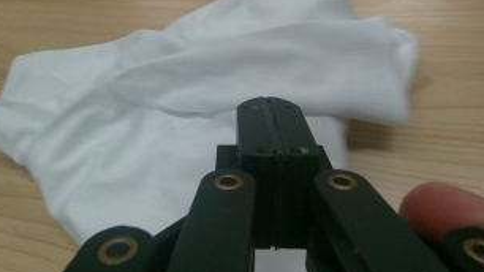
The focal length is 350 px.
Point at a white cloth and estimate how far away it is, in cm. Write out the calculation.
Position in the image: (109, 116)
Endpoints: (23, 165), (415, 41)
Apparent span = √((415 − 23)² + (165 − 41)²) = 411 px
Physical span ≈ 21.0 cm
Depth = focal length × physical span / apparent span = 350 × 21.0 / 411 = 17.9 cm
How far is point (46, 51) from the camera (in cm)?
23.6
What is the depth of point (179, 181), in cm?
15.0
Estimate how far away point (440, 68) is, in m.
0.176
